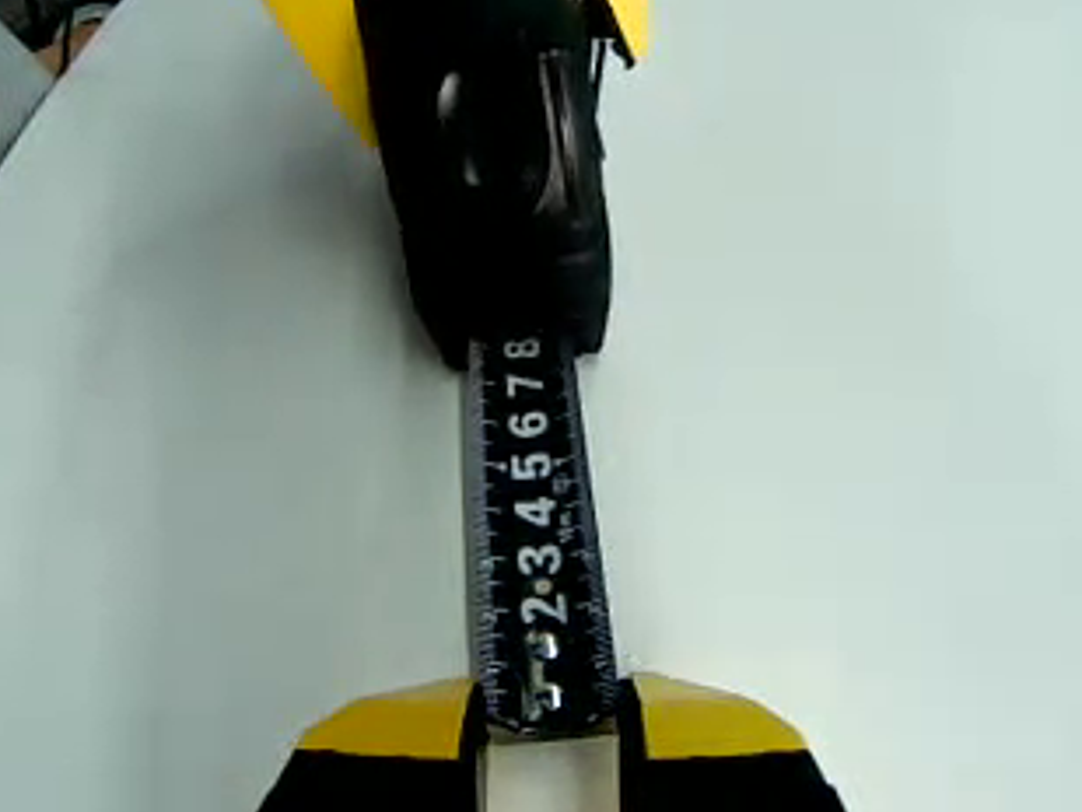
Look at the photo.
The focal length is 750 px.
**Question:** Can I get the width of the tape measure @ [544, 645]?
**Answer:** 2.2cm.

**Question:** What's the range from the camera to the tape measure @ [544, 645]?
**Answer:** 11.3cm.

